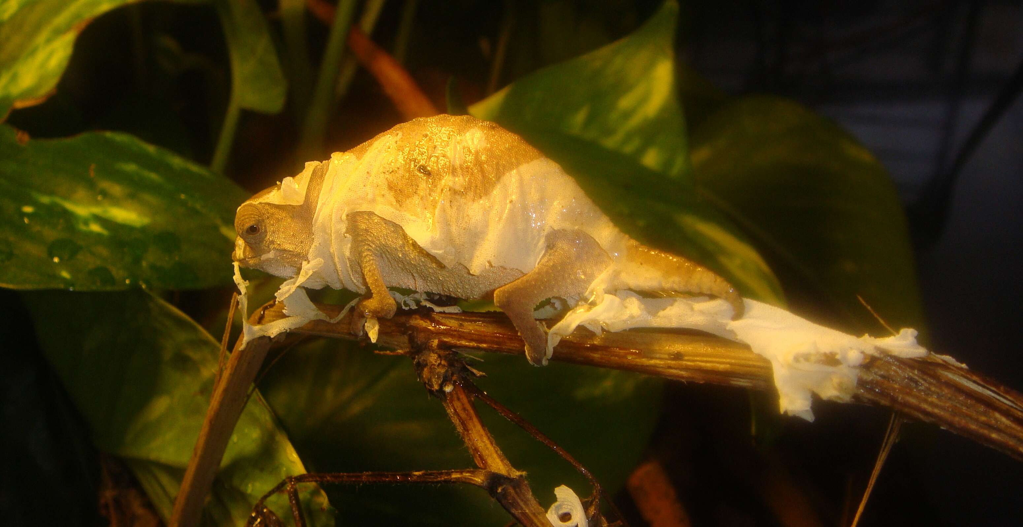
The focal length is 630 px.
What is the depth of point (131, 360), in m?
0.088
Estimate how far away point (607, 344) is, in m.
0.062
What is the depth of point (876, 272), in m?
0.106
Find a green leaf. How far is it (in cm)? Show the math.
Position in the image: (812, 207)
Edges: (720, 109), (921, 323)
Span in pixels = sqrt((921 - 720)^2 + (323 - 109)^2) = 294 px
Physical span: about 5.5 cm
Distance from the camera = focal length * physical span / span in pixels = 630 * 5.5 / 294 = 11.8 cm
